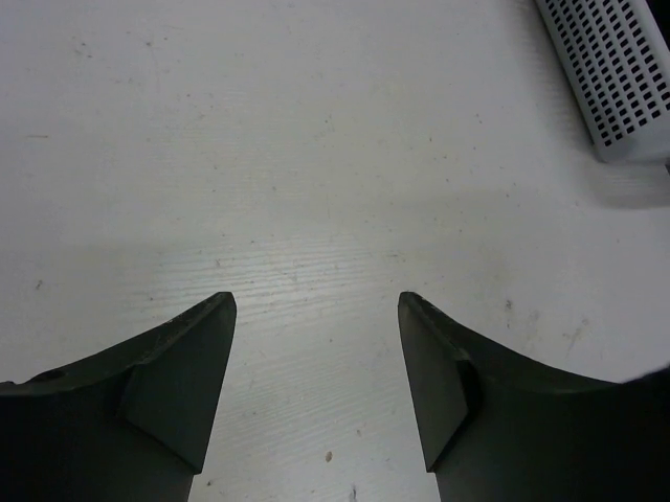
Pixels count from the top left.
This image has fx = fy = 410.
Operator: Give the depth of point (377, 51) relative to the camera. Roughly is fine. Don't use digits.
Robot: Three hundred sixty-seven millimetres.
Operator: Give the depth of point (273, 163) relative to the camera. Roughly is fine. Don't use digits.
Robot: Two hundred eighty-eight millimetres.
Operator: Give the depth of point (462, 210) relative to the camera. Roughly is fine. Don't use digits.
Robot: Three hundred fifty-four millimetres.
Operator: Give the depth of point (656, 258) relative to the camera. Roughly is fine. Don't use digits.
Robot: Four hundred sixty-seven millimetres.
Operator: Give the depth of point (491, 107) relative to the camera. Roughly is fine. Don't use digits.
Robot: Four hundred fifteen millimetres.
